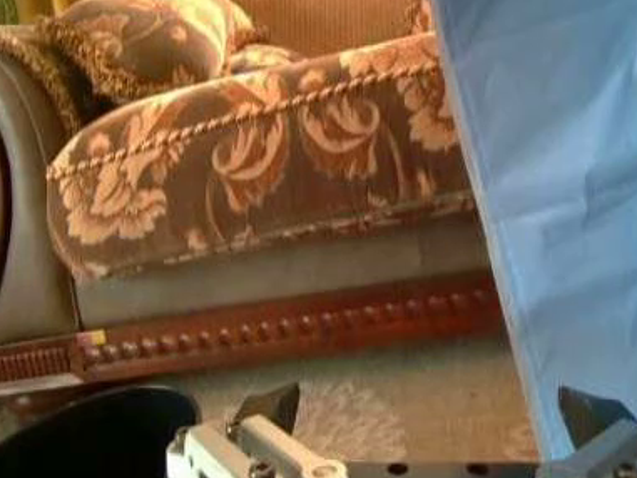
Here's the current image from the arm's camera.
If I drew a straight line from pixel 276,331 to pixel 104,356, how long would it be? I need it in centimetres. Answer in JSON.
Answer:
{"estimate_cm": 34.2}
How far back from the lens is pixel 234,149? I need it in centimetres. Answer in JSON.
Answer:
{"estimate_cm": 92.6}
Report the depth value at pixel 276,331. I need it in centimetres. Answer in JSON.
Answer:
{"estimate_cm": 105.1}
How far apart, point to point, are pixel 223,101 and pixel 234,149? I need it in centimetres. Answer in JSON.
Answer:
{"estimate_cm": 7.2}
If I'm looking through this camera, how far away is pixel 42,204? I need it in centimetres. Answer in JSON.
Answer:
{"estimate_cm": 107.2}
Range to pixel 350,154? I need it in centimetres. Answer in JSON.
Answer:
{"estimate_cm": 87.9}
